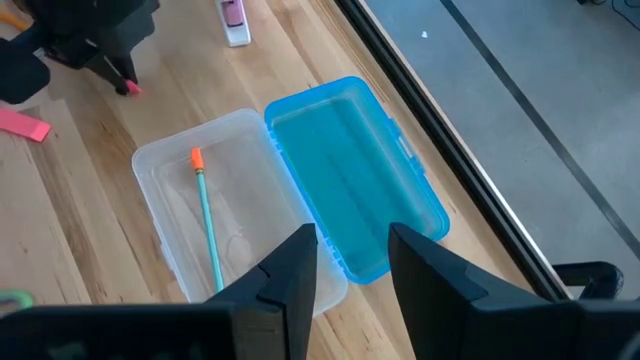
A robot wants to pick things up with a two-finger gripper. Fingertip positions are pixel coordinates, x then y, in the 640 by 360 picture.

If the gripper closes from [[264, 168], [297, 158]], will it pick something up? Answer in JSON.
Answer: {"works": true}

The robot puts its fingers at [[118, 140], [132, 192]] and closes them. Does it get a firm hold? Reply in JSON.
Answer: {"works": false, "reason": "slips"}

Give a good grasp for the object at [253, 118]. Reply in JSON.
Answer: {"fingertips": [[187, 195], [218, 190]]}

